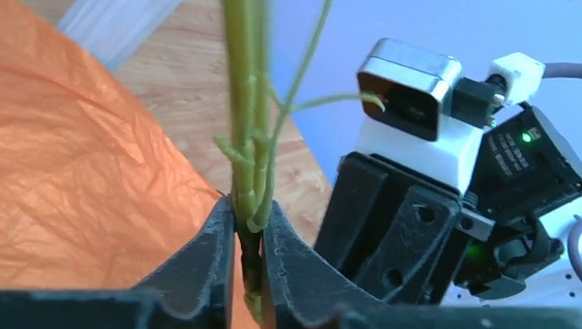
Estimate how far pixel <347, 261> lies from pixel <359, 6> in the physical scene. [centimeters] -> Estimated: 76.0cm.
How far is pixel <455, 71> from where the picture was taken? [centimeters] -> About 20.3cm.
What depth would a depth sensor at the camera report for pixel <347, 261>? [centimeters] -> 22.3cm.
